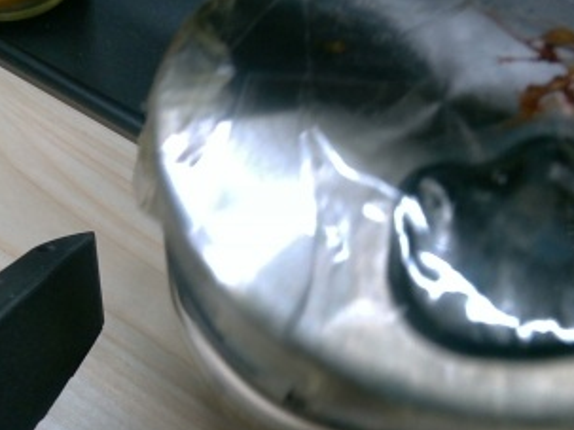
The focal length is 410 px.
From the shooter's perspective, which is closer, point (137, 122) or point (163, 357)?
point (163, 357)

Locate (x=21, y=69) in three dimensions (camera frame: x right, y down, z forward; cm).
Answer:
(-11.2, -6.2, 16.6)

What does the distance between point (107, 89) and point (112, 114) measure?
1.2 cm

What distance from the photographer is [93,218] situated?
14.6 cm

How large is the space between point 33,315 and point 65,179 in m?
0.106

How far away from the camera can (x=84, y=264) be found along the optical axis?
7.4 centimetres

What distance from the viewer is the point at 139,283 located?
0.447ft

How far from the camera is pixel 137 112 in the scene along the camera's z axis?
0.516 feet

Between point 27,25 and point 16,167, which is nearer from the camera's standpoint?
point 16,167

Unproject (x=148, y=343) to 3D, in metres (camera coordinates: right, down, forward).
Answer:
(-0.044, 0.041, 0.127)

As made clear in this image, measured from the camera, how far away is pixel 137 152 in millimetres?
160

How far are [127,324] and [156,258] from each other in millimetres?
24

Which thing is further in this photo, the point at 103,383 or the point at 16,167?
the point at 16,167

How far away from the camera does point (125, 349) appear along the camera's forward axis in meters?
0.125

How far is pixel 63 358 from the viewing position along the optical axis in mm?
69

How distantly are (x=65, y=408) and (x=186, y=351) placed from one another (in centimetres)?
3.8

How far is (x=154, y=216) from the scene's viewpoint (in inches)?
5.78

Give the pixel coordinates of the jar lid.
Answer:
[429, 228]
